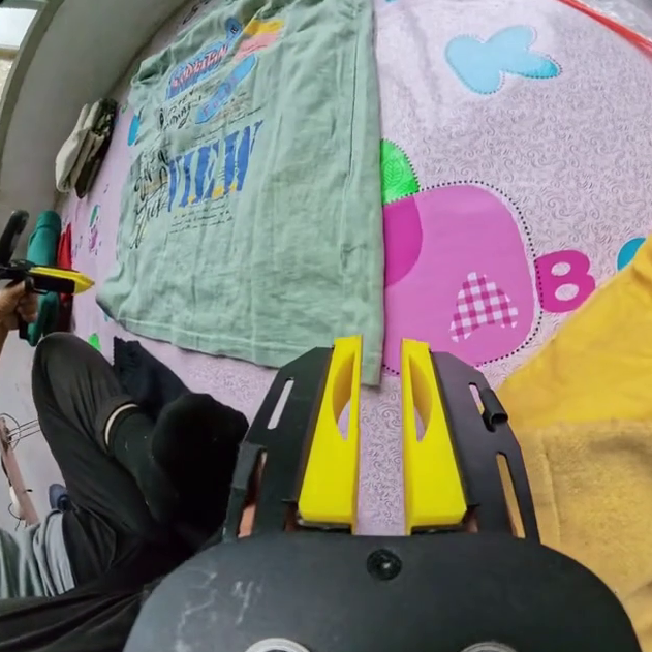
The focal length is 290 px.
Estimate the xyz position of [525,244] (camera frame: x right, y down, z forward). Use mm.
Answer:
(141, -62, 172)

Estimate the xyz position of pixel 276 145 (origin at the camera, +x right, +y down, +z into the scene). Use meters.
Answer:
(-0.062, -0.198, 0.290)

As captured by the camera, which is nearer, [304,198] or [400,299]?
[400,299]

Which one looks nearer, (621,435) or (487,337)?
(621,435)

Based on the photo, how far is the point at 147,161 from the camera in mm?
474

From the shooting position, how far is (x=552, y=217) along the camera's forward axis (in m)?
0.159

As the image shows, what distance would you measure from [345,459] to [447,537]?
0.032 metres

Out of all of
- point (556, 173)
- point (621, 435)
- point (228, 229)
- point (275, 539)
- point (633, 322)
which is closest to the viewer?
point (275, 539)

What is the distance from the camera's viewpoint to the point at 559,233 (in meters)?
0.158

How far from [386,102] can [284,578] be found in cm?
31.6

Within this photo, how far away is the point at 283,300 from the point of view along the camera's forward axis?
11.27 inches

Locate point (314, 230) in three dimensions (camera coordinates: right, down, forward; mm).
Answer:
(-12, -87, 262)

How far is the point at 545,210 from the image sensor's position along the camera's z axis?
162mm

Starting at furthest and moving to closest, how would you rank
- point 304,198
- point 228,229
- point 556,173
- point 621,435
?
point 228,229, point 304,198, point 556,173, point 621,435

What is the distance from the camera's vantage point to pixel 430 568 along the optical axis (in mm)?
39

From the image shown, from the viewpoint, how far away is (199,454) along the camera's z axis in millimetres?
290

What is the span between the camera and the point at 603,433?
7.9 centimetres

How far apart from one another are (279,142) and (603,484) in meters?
0.388

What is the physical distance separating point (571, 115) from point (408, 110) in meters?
0.141

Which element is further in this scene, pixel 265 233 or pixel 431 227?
pixel 265 233

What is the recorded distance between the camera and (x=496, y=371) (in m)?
0.187

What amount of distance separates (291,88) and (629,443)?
0.426 meters

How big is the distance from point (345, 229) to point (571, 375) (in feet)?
0.667
